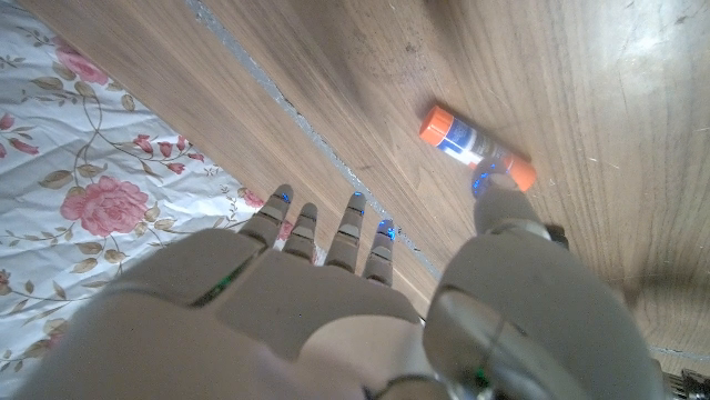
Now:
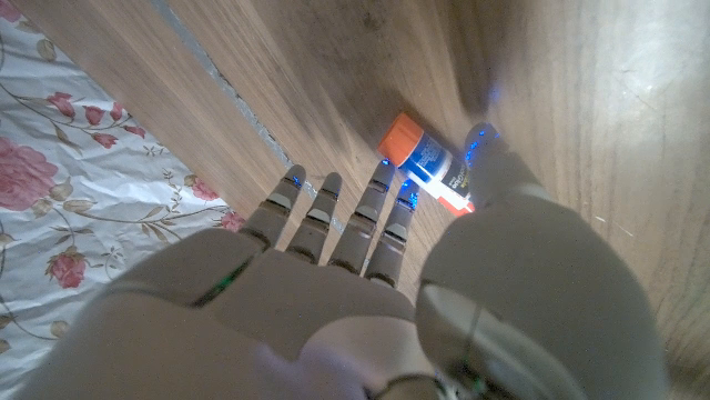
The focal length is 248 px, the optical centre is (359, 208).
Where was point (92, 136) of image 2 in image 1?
[167, 166]
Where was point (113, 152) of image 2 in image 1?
[183, 177]
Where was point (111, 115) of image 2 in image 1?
[177, 146]
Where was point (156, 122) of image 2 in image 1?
[216, 146]
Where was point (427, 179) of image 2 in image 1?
[459, 151]
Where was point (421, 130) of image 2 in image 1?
[451, 116]
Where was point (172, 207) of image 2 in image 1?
[231, 216]
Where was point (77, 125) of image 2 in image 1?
[156, 158]
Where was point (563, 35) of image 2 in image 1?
[545, 39]
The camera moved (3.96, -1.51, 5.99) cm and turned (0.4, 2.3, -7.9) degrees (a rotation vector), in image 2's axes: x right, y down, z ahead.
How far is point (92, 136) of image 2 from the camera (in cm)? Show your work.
In image 1: (167, 166)
Lens distortion: small
Corrected for the turn = (167, 166) rotated by (-0.4, -2.3, 7.9) degrees = (159, 139)
Shift in x = 159 - 92 = 67 px
Pixels from centre = 159 - 359 = -200 px
Depth = (focal length * move right - pixels from centre * move ahead) / shift = (248 * 3.96 - (-200) * 5.99) / 67 = (982.08 - (-1198)) / 67 = 2180.08 / 67 = 32.5 cm
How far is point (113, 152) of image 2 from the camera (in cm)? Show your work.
In image 1: (183, 177)
Lens distortion: small
Corrected for the turn = (183, 177) rotated by (-0.4, -2.3, 7.9) degrees = (174, 153)
Shift in x = 174 - 113 = 61 px
Pixels from centre = 174 - 359 = -185 px
Depth = (focal length * move right - pixels from centre * move ahead) / shift = (248 * 3.96 - (-185) * 5.99) / 61 = (982.08 - (-1108.15)) / 61 = 2090.23 / 61 = 34.3 cm
